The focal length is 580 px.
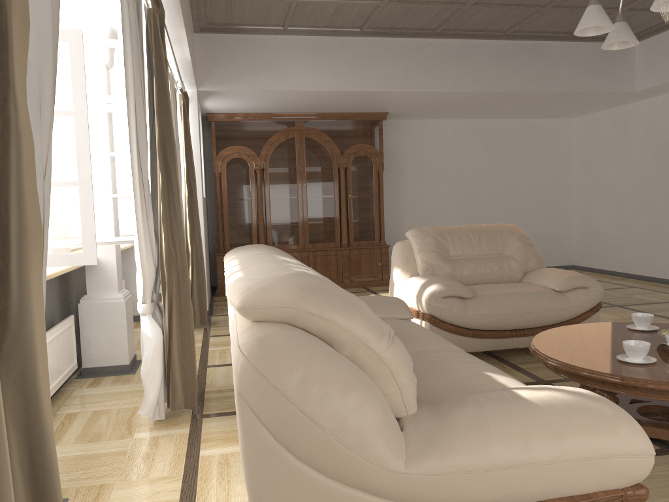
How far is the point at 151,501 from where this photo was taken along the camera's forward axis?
2166 mm

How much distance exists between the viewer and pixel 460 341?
3841 millimetres

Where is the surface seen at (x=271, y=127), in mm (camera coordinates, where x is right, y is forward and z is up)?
(-806, 7407, 1583)

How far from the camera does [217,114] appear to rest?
722 cm

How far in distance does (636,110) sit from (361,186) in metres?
3.67

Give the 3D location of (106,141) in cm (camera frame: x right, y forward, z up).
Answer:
(-152, 386, 73)

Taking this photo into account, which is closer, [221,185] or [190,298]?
[190,298]

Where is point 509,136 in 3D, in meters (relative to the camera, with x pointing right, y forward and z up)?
(2.60, 8.64, 1.71)

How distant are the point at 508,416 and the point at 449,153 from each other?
24.3 feet

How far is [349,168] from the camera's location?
7627 millimetres

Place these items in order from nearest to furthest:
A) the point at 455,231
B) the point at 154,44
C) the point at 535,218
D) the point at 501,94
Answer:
1. the point at 154,44
2. the point at 455,231
3. the point at 501,94
4. the point at 535,218

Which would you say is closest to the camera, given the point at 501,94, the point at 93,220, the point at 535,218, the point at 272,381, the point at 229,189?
the point at 272,381

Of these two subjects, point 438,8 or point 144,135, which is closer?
point 144,135

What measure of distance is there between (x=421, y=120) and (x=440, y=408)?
7.32 meters

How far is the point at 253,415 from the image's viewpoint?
1299 mm

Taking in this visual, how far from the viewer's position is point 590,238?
8.53m

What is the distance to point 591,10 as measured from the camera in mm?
2512

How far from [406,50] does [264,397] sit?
5580 mm

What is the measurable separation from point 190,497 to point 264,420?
1125 mm

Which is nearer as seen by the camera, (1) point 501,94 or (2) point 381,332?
(2) point 381,332

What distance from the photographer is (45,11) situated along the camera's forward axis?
1176 mm

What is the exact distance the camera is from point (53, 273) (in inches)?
113

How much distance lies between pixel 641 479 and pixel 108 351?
337 cm
